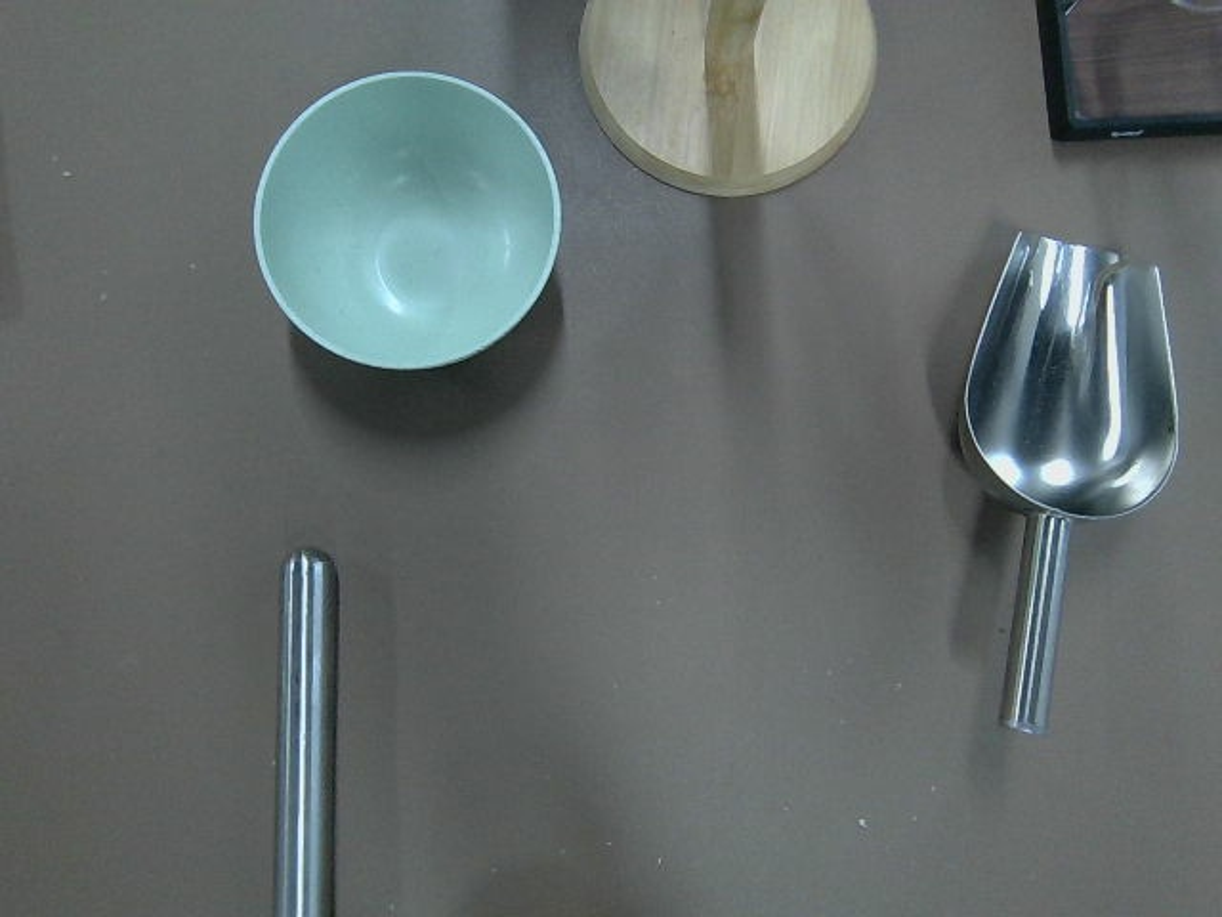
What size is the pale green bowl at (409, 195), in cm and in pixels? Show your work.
Actual size ≈ 13.4 cm
Edges: (254, 220), (560, 220)
Apparent size = 560 - 254 = 306 px
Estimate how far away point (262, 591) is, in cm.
42.7
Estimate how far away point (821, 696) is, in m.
0.423
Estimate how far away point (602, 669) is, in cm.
42.4
